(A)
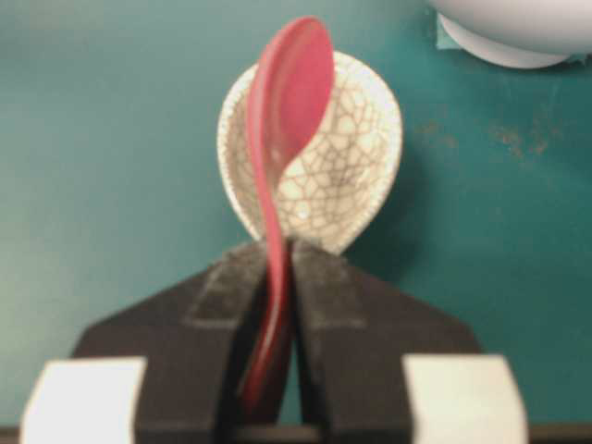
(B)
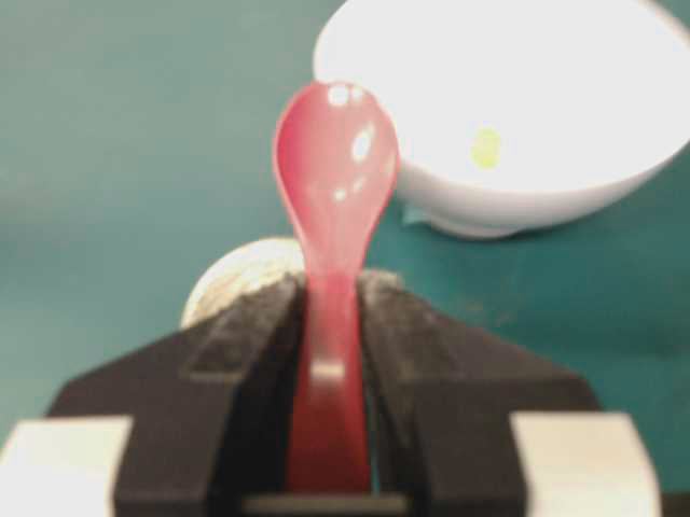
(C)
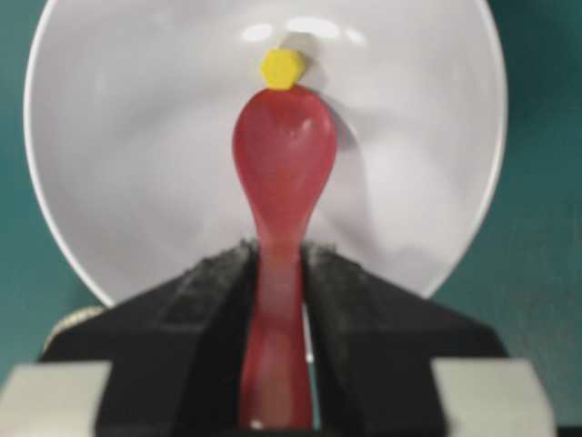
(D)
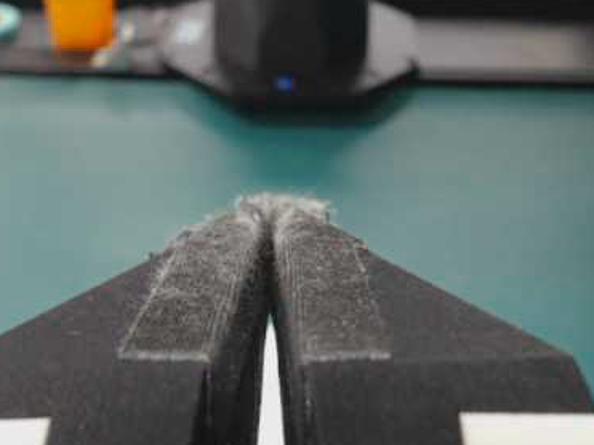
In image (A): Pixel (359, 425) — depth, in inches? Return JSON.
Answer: {"estimate_in": 2.7}
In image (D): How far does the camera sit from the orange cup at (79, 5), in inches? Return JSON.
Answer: {"estimate_in": 29.9}
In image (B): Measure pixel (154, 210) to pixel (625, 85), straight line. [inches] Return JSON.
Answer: {"estimate_in": 8.5}
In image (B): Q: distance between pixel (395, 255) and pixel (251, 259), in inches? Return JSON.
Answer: {"estimate_in": 2.7}
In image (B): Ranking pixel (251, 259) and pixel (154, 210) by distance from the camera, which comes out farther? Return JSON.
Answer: {"estimate": "pixel (154, 210)"}
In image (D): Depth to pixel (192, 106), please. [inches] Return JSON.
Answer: {"estimate_in": 29.4}
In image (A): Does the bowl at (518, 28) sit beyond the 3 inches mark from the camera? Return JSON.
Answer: {"estimate": true}
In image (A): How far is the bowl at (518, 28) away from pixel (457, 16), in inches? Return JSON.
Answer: {"estimate_in": 0.9}
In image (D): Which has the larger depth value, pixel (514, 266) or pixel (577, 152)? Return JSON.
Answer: {"estimate": "pixel (577, 152)"}
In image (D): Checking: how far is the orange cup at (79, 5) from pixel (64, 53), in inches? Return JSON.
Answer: {"estimate_in": 1.8}
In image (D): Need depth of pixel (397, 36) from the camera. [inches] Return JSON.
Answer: {"estimate_in": 31.0}
